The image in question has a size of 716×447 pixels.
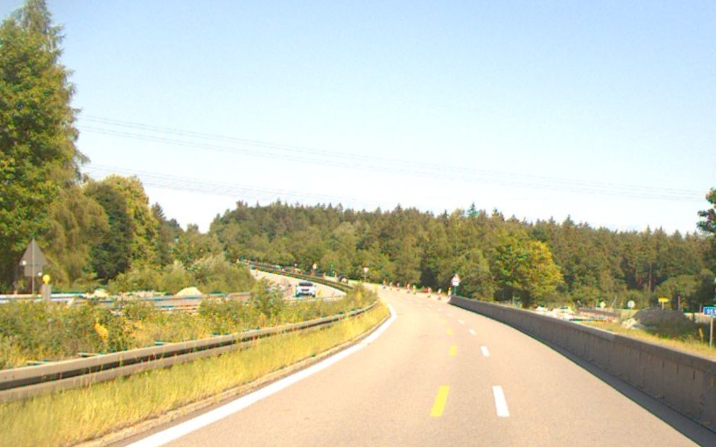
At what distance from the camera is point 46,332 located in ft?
56.4

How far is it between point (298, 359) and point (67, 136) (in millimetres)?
45872

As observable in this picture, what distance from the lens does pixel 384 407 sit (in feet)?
62.8

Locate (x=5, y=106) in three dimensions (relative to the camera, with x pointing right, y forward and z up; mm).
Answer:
(-14180, 59768, 4489)

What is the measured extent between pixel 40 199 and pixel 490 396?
43.8 meters

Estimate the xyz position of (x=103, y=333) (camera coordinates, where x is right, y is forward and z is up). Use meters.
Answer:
(-3.09, 17.77, -1.30)

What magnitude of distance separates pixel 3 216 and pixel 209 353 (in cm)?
3941

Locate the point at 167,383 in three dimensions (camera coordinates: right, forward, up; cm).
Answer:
(-230, 1753, -187)

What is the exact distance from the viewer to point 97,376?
16338 millimetres

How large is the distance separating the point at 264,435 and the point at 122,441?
160cm

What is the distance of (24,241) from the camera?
61378 mm

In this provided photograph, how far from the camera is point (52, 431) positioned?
1289 cm

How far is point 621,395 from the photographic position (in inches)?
836

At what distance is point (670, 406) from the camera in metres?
19.0

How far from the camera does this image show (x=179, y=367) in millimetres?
19623

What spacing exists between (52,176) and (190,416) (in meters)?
54.8

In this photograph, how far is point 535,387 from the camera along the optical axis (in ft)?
76.0

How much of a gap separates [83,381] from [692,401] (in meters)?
7.92
